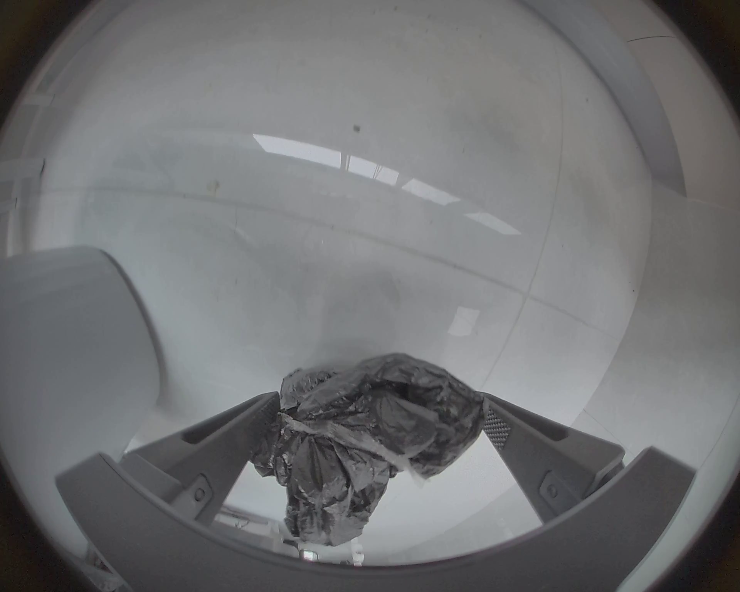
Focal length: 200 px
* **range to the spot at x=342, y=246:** 14.5 cm
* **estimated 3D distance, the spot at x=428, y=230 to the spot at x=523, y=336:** 18.8 cm
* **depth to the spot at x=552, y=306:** 20.9 cm
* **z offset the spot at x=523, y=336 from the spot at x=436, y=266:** 4.9 cm
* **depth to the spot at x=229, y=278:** 13.7 cm
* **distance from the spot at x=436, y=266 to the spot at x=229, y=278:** 16.9 cm
